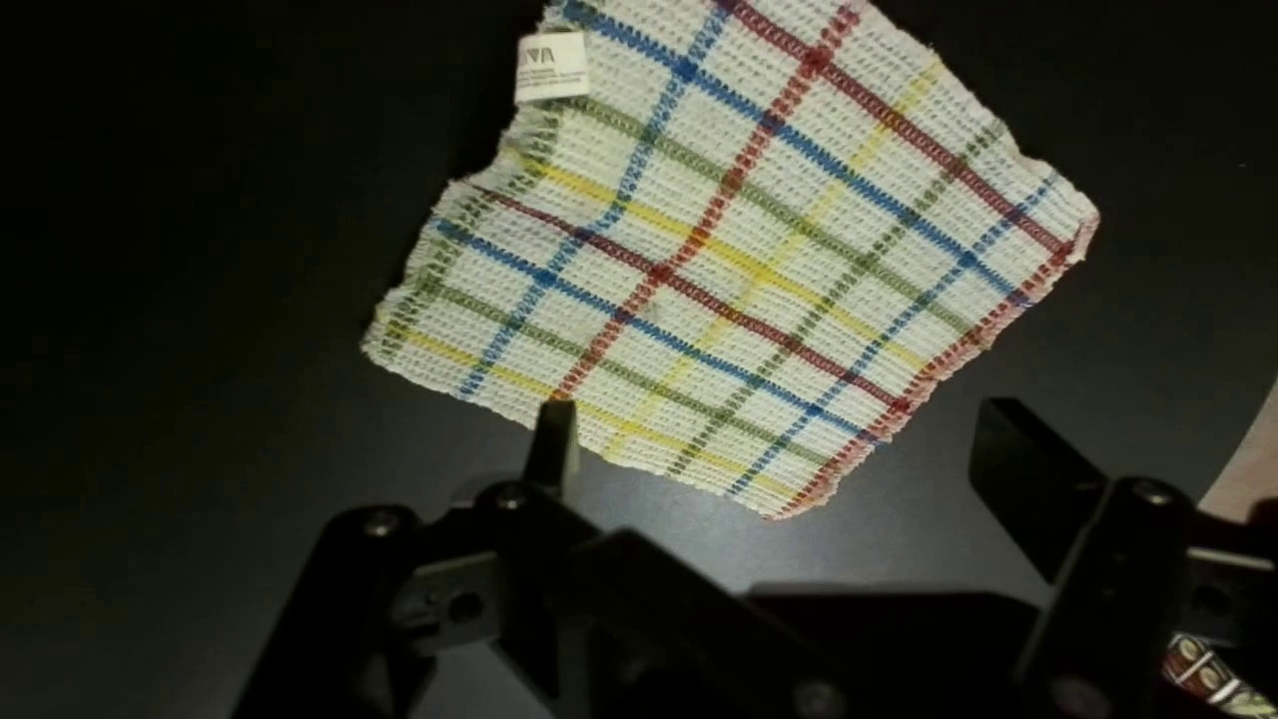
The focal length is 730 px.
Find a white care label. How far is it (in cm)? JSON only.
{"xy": [552, 76], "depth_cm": 27.3}
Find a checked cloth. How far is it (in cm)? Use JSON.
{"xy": [756, 231], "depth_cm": 33.5}
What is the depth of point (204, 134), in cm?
27.8
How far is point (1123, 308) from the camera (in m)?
0.40
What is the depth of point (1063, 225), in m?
0.36
